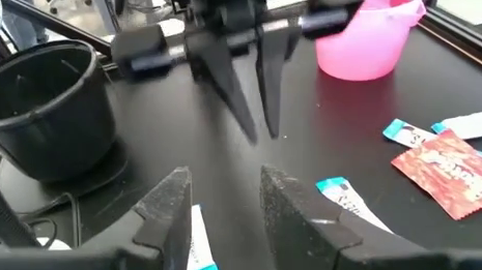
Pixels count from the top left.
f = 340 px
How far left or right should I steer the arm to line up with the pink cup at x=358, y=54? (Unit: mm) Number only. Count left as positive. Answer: -216
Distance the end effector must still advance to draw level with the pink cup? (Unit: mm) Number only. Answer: 372
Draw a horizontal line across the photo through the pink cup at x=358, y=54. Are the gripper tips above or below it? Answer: below
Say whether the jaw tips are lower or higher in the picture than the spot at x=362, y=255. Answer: higher
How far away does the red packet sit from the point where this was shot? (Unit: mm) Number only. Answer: 332
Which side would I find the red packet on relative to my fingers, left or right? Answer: right
